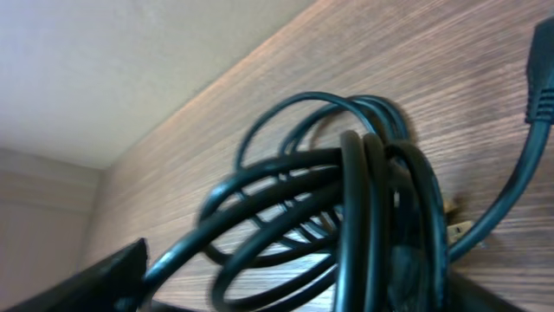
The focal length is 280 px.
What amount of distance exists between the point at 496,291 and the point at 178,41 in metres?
0.338

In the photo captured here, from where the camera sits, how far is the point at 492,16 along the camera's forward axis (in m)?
0.148

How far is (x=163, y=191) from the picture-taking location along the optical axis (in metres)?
0.397

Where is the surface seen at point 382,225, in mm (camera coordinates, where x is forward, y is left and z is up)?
(62, -24, -16)

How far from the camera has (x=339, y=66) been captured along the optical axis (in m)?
0.217

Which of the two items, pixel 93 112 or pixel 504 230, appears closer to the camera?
pixel 504 230

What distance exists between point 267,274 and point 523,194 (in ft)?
0.529

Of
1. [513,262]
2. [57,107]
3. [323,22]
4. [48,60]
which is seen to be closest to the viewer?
[513,262]

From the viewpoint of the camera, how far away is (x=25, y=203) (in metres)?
0.623

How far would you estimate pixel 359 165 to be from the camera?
2.71 inches

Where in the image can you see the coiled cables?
(347, 199)

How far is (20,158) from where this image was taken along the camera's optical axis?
63.9 cm

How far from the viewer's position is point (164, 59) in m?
0.344

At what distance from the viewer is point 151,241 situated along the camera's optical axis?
1.248 ft

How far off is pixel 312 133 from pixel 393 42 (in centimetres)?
8.3

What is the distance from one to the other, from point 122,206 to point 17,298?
32.2 cm

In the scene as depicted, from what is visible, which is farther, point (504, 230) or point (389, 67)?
point (389, 67)

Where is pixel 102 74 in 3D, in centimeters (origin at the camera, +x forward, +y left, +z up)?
(37.5, 23.1, 10.8)
